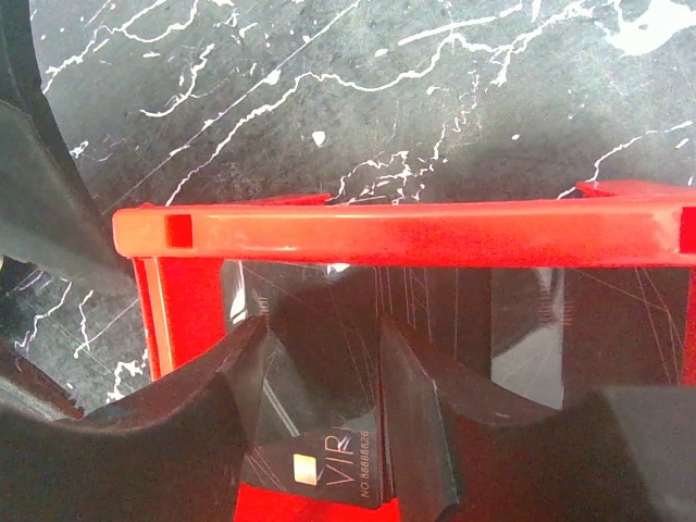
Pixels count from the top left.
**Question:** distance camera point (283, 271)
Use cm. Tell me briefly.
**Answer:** In camera coordinates, point (283, 271) has a depth of 16.1 centimeters.

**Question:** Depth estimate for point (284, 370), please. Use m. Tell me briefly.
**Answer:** The z-distance from the camera to point (284, 370) is 0.166 meters.

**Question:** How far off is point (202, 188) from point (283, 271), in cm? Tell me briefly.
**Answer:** The actual distance between point (283, 271) and point (202, 188) is close to 5.0 centimeters.

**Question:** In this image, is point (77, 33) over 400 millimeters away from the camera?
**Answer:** no

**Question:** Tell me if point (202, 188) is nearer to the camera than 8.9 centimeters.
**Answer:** no

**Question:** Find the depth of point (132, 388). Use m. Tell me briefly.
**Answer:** Seen from the camera, point (132, 388) lies at a depth of 0.209 meters.

